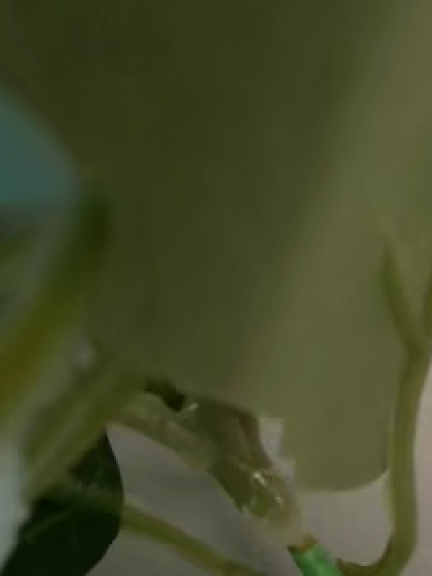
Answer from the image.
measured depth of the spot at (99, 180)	7.6 cm.
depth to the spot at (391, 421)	8.4 cm.
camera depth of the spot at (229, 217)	7.5 cm.
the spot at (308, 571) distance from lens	8.7 cm.
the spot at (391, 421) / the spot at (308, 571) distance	2.1 cm.
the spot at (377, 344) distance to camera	8.1 cm.
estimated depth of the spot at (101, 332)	7.9 cm.
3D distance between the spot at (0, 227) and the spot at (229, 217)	2.2 cm.
